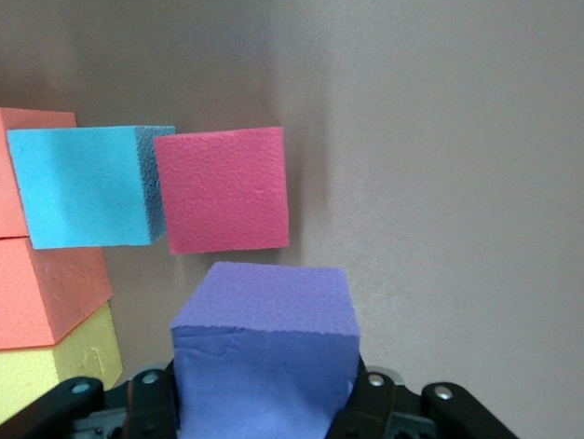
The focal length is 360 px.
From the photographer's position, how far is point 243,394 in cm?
11.9

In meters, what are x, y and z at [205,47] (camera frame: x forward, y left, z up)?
(0.214, 0.051, 0.102)

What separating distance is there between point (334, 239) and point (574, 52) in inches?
7.16

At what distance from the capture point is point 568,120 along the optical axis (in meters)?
0.222

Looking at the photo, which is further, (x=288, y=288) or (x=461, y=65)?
(x=461, y=65)

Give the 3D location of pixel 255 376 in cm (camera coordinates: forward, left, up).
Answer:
(11.8, 1.2, -5.1)

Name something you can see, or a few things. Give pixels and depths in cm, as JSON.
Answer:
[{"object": "purple block", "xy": [264, 354], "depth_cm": 11.6}]

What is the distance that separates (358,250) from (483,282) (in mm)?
92

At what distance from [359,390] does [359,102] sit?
0.549 feet

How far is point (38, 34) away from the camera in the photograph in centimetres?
21.3

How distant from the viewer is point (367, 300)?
0.826 feet

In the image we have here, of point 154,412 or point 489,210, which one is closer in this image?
point 154,412

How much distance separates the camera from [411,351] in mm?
261

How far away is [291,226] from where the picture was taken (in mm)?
239

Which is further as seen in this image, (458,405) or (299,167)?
(299,167)

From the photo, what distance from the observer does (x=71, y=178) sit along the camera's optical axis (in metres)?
0.172

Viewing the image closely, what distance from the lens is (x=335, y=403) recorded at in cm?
11.7

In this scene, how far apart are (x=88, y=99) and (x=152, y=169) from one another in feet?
0.260
